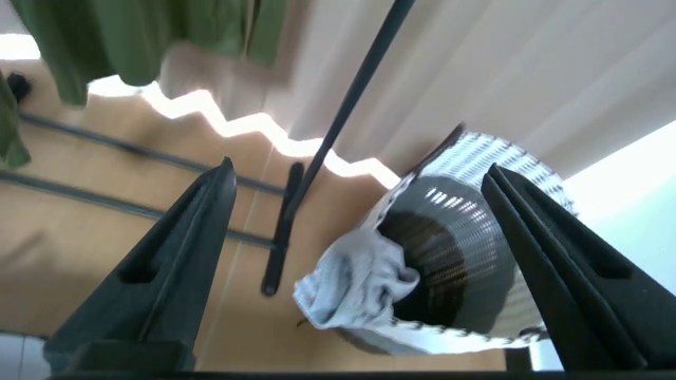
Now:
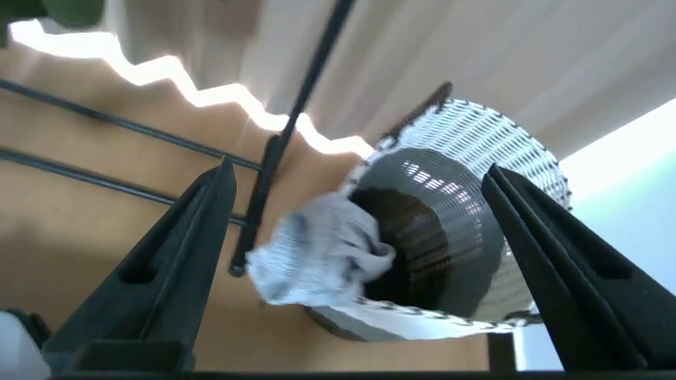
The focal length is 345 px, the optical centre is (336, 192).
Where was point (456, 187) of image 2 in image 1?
[471, 207]
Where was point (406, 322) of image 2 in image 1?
[431, 340]
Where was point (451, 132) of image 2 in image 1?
[465, 158]
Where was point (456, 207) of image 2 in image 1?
[471, 225]
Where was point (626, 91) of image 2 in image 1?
[629, 115]
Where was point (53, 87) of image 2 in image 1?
[98, 123]
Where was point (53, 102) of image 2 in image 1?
[99, 138]
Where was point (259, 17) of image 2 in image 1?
[285, 56]
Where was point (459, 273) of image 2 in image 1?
[476, 289]
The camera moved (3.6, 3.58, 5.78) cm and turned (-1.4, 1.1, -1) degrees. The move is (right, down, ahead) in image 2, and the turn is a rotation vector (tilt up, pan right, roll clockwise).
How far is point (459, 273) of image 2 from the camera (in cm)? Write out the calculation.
Same point in image 1: (476, 289)
Lens distortion: small
Corrected for the turn = (476, 289) rotated by (1.4, -1.1, 1) degrees = (466, 282)
Parallax in y = 282 − 273 = 9 px, too small to triangulate
Estimated depth ≈ 77.1 cm
